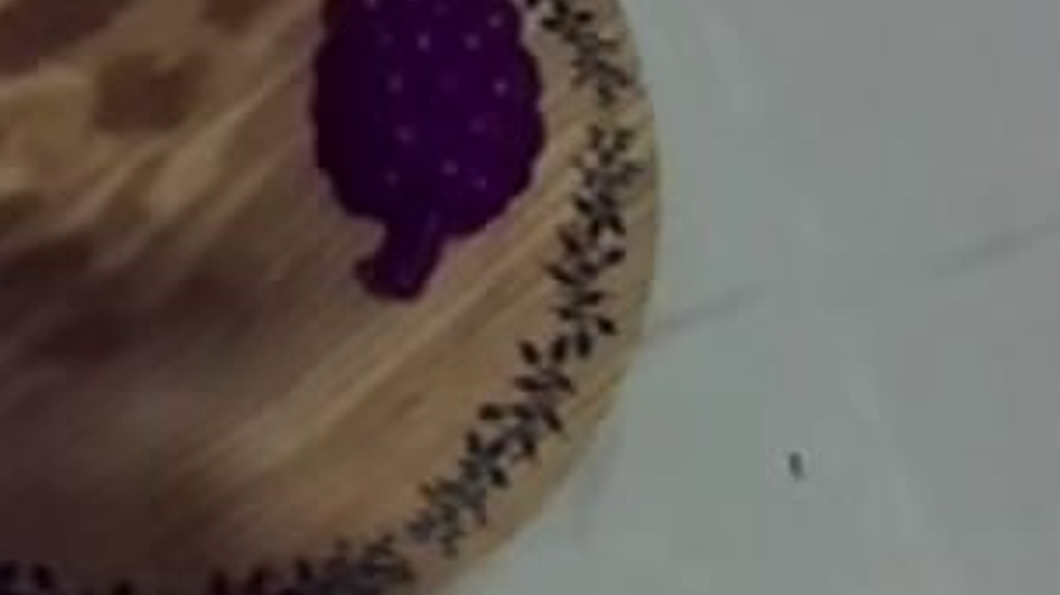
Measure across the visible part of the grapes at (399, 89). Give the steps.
True size ≈ 6.5 cm
Endpoints: (313, 119), (525, 48)
Apparent size = √((525 - 313)² + (119 - 48)²) = 224 px
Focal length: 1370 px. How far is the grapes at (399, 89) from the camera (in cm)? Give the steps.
Distance = focal length × true size / apparent size = 1370 × 6.5 / 224 = 39.8 cm
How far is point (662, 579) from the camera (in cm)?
42.1
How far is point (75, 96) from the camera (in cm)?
36.7
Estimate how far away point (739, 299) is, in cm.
44.7
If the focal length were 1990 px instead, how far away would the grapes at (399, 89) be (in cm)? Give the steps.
Distance = focal length × true size / apparent size = 1990 × 6.5 / 224 = 57.7 cm
